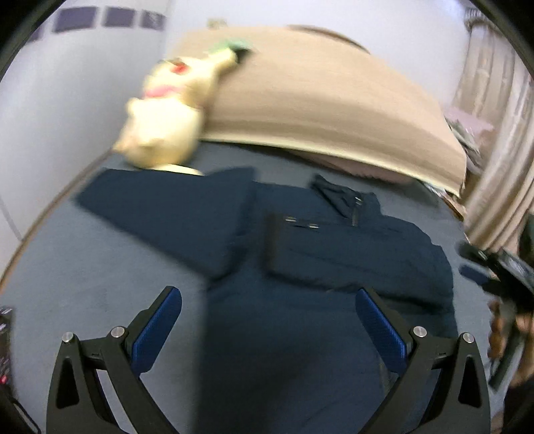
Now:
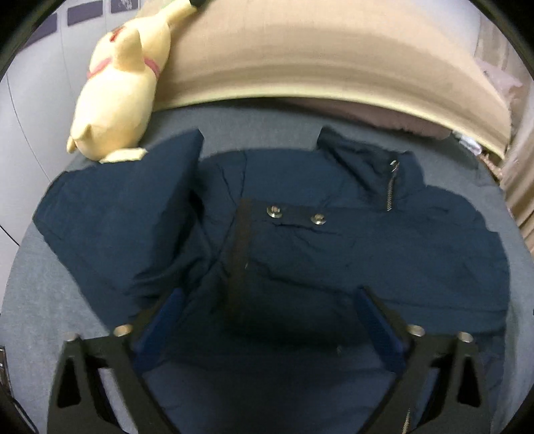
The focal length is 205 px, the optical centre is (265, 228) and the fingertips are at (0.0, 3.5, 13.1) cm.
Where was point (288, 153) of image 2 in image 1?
[289, 188]
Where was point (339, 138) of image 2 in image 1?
[325, 181]
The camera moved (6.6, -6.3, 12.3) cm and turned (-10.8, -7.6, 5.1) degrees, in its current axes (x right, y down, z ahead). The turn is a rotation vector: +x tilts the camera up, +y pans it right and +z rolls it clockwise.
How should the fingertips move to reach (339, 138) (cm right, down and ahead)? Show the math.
Same point in image 1: (325, 181)
Lens distortion: too large to triangulate
Depth by eye ≈ 23.5 cm
Right of the camera ≈ 9.6 cm
Down from the camera ≈ -11.8 cm
From the fingertips = (right, down, depth) - fingertips = (9.6, -11.8, 23.5) - (0.0, 3.5, 13.1) = (9.6, -15.3, 10.4) cm
Would the fingertips close on that exact spot? no
